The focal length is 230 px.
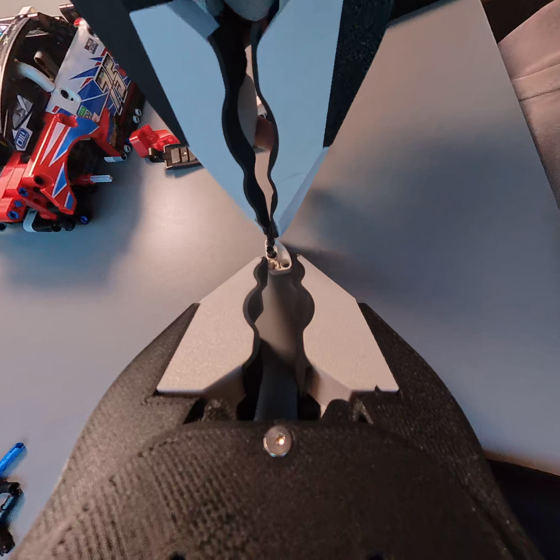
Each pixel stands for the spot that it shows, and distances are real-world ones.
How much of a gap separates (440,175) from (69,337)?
0.910 feet

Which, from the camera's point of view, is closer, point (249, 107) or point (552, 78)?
point (249, 107)

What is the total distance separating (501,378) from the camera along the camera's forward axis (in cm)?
12.3

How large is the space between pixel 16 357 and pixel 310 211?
226 mm

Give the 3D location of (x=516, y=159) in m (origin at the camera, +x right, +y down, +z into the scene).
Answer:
(0.158, -0.080, 0.157)

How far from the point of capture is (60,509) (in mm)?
44

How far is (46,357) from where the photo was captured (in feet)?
0.52

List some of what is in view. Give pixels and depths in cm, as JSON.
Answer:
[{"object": "bare grey table", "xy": [424, 212], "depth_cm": 15.5}, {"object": "small light grey lego connector", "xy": [278, 261], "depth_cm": 15.0}]

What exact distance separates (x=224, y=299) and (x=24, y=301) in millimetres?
183

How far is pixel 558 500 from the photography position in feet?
0.31

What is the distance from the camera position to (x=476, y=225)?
0.486ft

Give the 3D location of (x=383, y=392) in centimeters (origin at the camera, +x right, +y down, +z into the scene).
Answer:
(2.8, 3.0, 6.4)

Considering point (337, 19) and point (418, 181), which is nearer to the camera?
point (337, 19)

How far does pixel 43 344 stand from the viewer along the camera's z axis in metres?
0.16

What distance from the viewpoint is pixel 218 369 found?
0.07 metres

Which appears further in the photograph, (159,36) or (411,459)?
(159,36)

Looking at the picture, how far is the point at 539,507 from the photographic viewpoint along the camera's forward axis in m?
0.09

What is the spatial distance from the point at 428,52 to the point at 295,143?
20.0 cm
